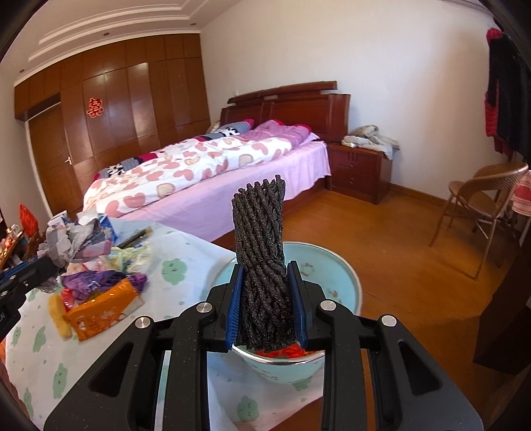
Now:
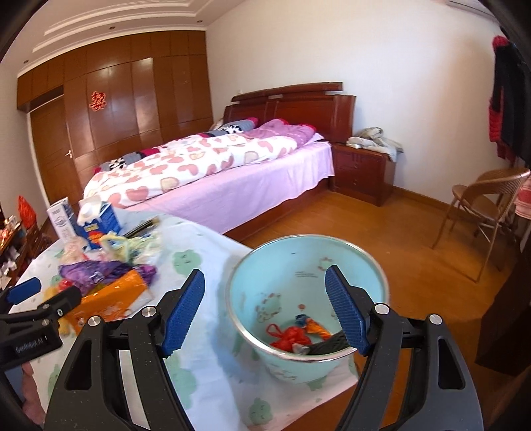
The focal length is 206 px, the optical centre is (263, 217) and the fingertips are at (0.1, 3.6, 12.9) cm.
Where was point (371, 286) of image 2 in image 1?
[347, 290]
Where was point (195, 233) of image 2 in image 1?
[183, 242]
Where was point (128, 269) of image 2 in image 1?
[121, 277]
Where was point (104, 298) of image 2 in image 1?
[101, 304]
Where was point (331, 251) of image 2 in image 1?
[310, 257]
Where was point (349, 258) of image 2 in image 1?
[327, 263]
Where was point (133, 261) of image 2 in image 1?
[127, 269]
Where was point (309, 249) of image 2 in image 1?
[290, 255]
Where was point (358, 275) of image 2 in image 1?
[336, 279]
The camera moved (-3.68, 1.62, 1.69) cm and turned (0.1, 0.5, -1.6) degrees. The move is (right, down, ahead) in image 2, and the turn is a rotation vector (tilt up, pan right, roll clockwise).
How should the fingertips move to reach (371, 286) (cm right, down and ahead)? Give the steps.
Same point in image 1: (347, 290)
Lens distortion: too large to triangulate
Depth by eye ≈ 26.2 cm
Right of the camera ≈ 16.1 cm
Down from the camera ≈ 10.3 cm
From the fingertips = (right, down, depth) − fingertips = (16.1, 10.3, 26.2) − (0.1, 3.6, 12.9) = (16.0, 6.7, 13.3) cm
Between the fingers? no
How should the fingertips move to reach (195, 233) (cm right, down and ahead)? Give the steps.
Same point in image 1: (183, 242)
Lens distortion: too large to triangulate
Depth by eye ≈ 35.4 cm
Right of the camera ≈ -12.2 cm
Down from the camera ≈ 2.9 cm
From the fingertips = (right, down, depth) − fingertips = (-12.2, 2.9, 35.4) − (0.1, 3.6, 12.9) = (-12.3, -0.7, 22.5) cm
Between the fingers? no
